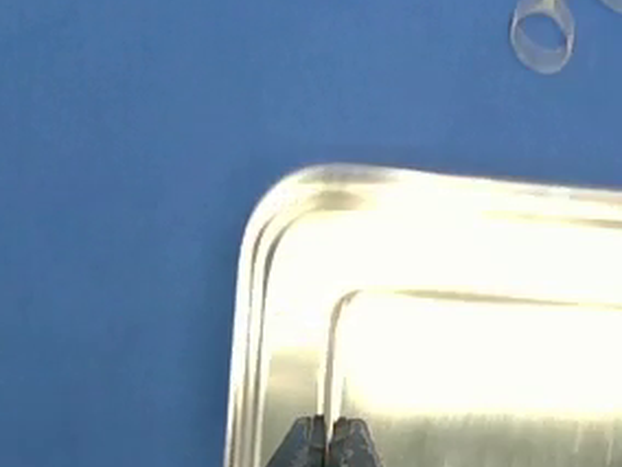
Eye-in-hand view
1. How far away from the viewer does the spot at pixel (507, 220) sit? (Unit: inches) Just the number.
13.2
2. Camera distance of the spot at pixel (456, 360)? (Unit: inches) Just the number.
12.9
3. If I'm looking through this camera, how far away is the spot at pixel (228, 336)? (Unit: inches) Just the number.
12.9
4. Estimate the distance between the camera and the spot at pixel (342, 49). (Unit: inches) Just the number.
13.5
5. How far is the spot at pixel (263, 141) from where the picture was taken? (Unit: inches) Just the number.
13.3
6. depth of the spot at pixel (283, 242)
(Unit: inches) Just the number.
13.1
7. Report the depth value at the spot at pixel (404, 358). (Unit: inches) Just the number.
12.9
